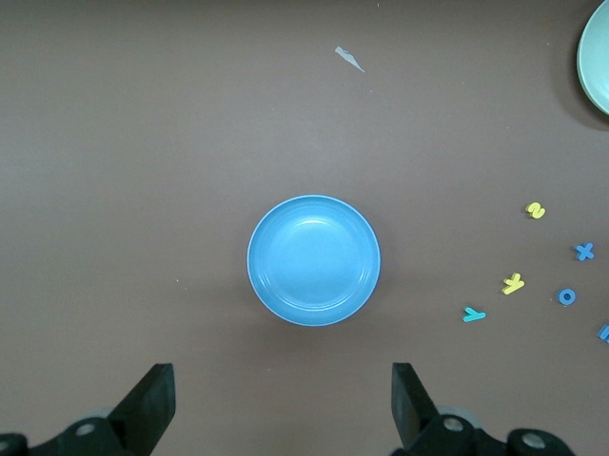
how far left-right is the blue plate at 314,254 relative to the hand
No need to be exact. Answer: 20 millimeters to the right
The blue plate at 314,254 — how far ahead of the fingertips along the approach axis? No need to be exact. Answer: 400 millimeters
